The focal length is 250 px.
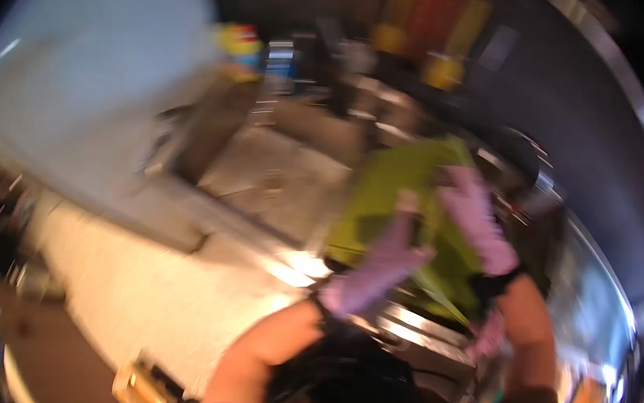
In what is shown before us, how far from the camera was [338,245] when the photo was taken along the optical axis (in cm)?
55.4

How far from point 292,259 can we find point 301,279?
0.054 metres

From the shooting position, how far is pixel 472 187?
343 mm

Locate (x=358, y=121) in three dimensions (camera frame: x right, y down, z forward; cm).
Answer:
(11.4, -25.1, 73.6)

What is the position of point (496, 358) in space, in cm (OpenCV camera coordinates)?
(51.2, 44.5, 46.2)

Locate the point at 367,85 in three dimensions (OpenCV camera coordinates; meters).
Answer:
(0.126, -0.325, 0.624)

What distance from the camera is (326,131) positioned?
31.46 inches

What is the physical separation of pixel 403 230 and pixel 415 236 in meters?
0.029

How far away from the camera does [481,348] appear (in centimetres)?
47.6

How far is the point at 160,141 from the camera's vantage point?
2.192ft

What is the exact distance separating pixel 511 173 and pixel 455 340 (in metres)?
0.527

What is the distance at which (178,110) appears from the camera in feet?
2.303

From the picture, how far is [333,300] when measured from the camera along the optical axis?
1.050 feet

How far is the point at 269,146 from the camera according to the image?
0.922 meters

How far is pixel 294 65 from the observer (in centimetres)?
65.7

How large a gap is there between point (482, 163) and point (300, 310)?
73.2 centimetres
